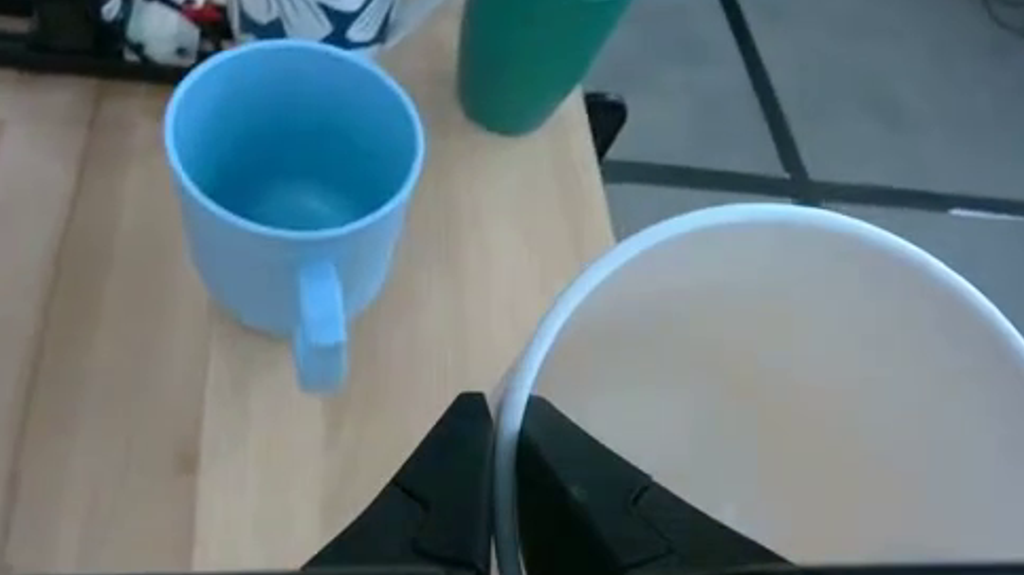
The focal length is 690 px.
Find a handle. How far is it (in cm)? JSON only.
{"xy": [318, 337], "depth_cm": 21.3}
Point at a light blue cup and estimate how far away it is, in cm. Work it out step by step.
Pixel: (295, 136)
Opposite edges: (235, 315), (326, 44)
Apparent size = sqrt((326 - 235)**2 + (315 - 44)**2) = 286 px
Actual size ~ 10.8 cm
Depth = focal length * actual size / apparent size = 690 * 10.8 / 286 = 26.1 cm
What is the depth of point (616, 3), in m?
0.292
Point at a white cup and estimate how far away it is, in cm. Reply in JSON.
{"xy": [775, 354], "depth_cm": 13.9}
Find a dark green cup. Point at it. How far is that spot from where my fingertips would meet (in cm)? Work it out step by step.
Where the fingertips would meet: at (515, 421), depth ~ 10.9 cm
Dark green cup: at (540, 47), depth ~ 31.2 cm
Forward = object depth - fingertip depth = 31.2 - 10.9 = 20.3 cm
Right of the fingertips ~ 3.1 cm
Down from the fingertips ~ -13.5 cm
Distance = sqrt(forward**2 + right**2 + down**2) = sqrt(20.3**2 + 3.1**2 + (-13.5)**2) = 24.6 cm
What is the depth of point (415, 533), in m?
0.063
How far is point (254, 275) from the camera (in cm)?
23.7
